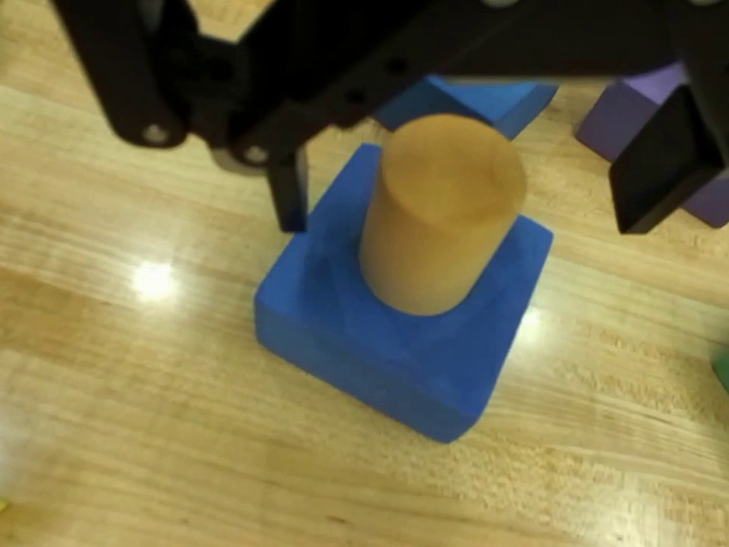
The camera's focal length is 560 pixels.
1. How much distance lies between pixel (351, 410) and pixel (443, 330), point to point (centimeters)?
5.0 centimeters
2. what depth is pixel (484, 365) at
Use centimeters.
17.9 centimeters
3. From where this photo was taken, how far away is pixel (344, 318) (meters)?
0.179 meters
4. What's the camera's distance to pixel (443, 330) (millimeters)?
182 millimeters
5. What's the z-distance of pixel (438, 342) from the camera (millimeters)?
180 millimeters
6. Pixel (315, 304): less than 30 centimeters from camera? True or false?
True
